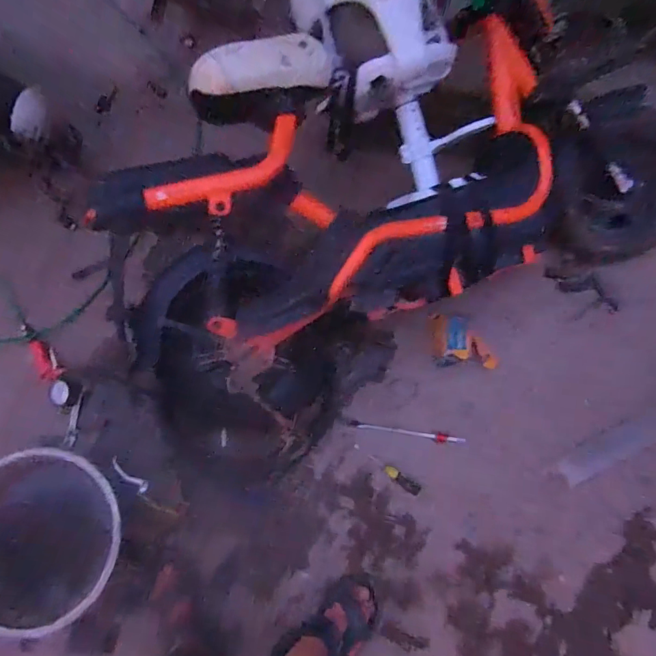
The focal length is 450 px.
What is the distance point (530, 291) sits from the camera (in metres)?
1.28

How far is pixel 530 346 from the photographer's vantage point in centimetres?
131.3

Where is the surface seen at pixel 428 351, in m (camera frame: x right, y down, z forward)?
(0.252, 0.059, 1.132)

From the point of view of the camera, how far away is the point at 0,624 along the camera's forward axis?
1.04 m

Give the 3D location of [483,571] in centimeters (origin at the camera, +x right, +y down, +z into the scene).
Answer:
(35.7, 55.9, 103.4)

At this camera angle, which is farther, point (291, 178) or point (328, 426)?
point (328, 426)

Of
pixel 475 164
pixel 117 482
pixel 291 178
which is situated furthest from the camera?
pixel 117 482

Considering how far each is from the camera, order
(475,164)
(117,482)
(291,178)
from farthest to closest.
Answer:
(117,482) → (475,164) → (291,178)

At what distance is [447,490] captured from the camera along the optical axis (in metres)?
1.10

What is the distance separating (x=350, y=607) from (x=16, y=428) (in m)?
0.97

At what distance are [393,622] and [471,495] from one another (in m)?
0.34

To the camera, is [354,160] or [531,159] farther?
[354,160]

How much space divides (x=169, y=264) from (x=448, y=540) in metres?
0.89

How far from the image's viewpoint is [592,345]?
47.82 inches

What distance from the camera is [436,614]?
3.420 feet

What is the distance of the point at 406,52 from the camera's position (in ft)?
2.84

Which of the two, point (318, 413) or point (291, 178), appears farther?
point (318, 413)

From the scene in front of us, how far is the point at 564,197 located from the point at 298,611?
122.9 cm

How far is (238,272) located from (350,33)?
0.51 metres

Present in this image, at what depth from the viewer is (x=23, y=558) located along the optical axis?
103.6 cm

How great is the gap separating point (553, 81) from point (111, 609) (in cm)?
166.1

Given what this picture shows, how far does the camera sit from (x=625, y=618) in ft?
3.39

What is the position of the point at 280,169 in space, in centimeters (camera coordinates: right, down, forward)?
(-9.3, -31.1, 88.4)
